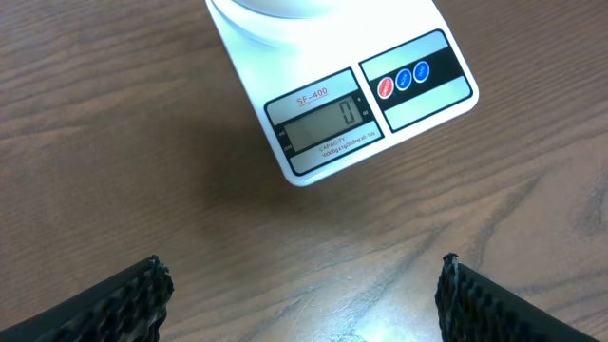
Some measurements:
* **fingertip distance (the display):** 138 mm
* **lateral move to align with the scale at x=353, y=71:** right by 33 mm
* **Up/down (gripper camera) from the tool axis to the scale:** up
